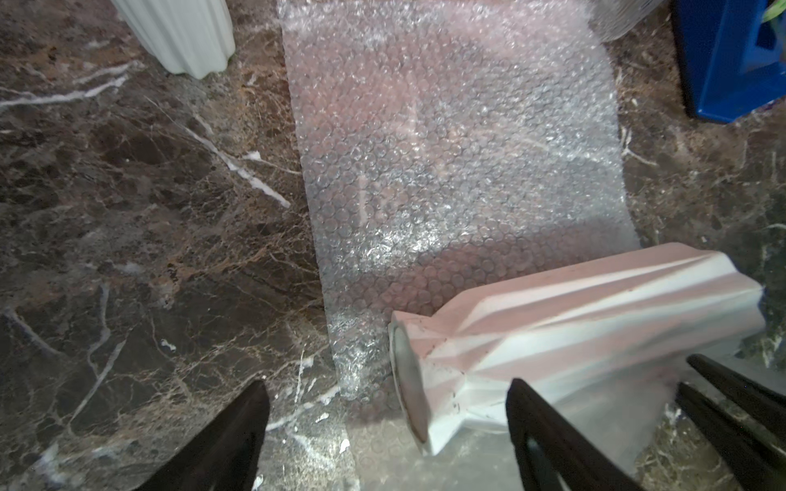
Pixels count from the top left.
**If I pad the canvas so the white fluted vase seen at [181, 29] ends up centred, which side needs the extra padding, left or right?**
Left

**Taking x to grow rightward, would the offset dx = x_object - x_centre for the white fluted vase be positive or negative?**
Negative

